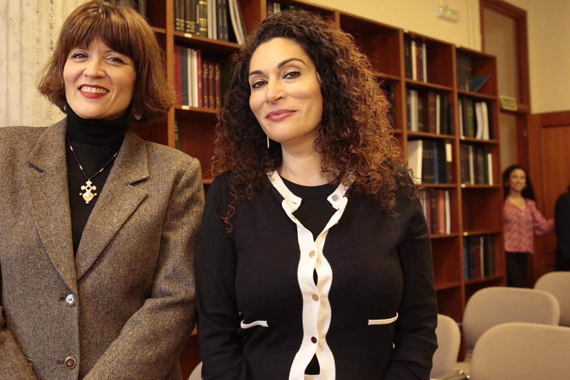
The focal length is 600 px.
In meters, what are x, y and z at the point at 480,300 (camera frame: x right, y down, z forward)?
(1.08, 0.61, 3.41)

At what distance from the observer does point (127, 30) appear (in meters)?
1.47

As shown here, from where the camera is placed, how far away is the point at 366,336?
139 centimetres

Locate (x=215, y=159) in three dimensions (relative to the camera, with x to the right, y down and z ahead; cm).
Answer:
(-19, -8, 163)

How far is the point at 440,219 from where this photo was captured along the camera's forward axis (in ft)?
15.7

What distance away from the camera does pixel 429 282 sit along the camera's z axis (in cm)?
148

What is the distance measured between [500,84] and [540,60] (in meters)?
0.66

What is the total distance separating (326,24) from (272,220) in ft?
1.70

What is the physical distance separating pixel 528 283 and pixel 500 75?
2.15 meters

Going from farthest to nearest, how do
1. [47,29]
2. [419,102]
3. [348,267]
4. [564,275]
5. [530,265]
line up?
[530,265], [419,102], [564,275], [47,29], [348,267]

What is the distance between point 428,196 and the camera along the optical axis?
468cm

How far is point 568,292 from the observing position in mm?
3855

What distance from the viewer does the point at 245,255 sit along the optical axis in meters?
1.39

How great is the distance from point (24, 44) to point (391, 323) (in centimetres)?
159

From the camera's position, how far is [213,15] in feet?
10.8

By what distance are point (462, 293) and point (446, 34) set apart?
2.32 meters

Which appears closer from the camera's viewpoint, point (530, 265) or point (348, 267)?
point (348, 267)

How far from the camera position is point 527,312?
126 inches

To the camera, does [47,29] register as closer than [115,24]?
No

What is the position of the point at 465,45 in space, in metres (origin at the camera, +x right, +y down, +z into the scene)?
(1.70, -1.36, 5.69)

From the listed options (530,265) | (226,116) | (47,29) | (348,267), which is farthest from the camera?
(530,265)

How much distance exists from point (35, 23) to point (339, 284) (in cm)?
154

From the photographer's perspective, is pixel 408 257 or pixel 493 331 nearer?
pixel 408 257
